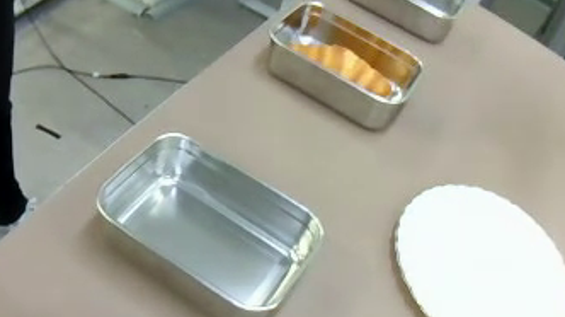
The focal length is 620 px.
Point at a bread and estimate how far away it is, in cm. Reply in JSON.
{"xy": [344, 62], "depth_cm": 72.8}
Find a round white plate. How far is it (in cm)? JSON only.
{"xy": [484, 270], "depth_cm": 61.5}
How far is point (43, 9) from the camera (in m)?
2.199
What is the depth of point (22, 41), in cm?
207.5
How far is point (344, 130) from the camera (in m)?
0.713
